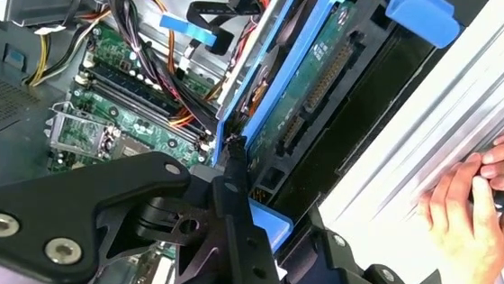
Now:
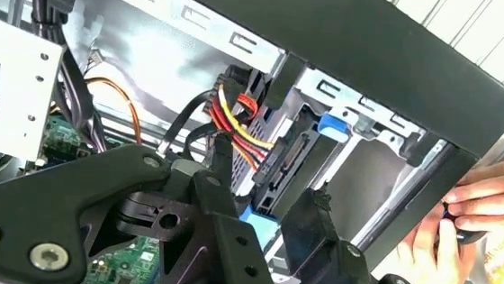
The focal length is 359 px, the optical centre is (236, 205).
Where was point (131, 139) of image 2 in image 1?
[166, 60]
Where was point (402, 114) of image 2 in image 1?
out of view
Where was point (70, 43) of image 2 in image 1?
out of view
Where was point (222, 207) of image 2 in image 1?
on the gripper
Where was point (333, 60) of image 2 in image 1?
out of view
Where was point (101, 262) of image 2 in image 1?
hidden
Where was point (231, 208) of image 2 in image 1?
on the gripper
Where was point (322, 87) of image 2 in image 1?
out of view
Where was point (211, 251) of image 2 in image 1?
on the gripper
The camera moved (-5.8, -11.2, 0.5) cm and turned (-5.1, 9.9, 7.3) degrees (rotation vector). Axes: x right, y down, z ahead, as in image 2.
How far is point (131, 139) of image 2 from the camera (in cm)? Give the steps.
Match in image 1: (166, 60)
Lens distortion: small
With the camera's turn undone = (166, 60) rotated by (5.1, -9.9, -7.3) degrees = (72, 27)
Disparity in y = 27 - 139 = -112 px
Pixels from centre = 27 - 205 = -178 px
Depth = (focal length · move down - pixels from centre · move ahead) / disparity = (359 · (-11.2) - (-178) · 0.5) / (-112) = (-4020.8 - (-89)) / (-112) = -3931.8 / (-112) = 35.1 cm
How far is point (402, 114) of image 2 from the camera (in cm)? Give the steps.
Match in image 1: out of view, so can't triangulate
Depth by eye ≈ 18.2 cm
